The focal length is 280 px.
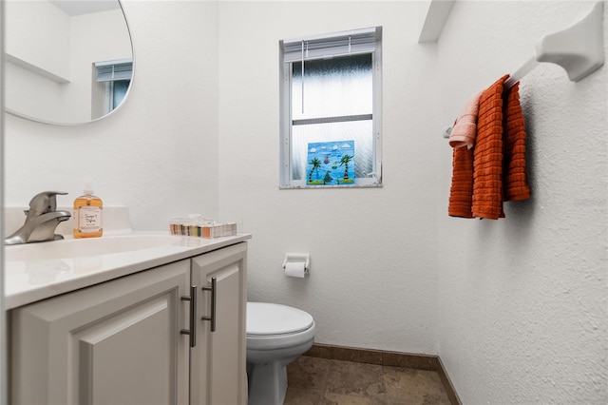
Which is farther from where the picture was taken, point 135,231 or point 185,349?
point 135,231

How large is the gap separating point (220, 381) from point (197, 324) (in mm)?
257

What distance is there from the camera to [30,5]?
82 cm

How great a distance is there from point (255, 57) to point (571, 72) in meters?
1.65

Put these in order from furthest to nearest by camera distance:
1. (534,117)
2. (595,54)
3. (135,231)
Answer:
(135,231)
(534,117)
(595,54)

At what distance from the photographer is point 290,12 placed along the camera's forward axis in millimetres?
1749

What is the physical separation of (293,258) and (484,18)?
1.40 meters

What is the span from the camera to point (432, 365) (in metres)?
1.55

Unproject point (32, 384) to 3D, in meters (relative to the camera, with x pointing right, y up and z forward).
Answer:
(-0.32, -0.21, 0.33)

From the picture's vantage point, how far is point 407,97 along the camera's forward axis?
1.60 meters

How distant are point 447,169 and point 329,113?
81cm

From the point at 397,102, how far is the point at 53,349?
1.71 metres

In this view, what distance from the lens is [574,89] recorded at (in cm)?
56

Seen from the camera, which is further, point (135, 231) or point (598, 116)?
point (135, 231)

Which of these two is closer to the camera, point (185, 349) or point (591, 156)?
point (591, 156)

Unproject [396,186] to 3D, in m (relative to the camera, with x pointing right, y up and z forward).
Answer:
(0.53, 0.09, 1.61)

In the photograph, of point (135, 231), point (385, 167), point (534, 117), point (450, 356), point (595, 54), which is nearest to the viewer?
point (595, 54)

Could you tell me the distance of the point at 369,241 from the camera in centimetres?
163

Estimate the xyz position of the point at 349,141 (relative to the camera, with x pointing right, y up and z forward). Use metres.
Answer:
(0.29, 0.39, 1.78)

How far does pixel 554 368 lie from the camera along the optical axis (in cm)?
61

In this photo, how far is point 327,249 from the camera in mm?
1683

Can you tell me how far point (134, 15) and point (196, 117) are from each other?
526mm

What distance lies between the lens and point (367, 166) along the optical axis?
5.75ft
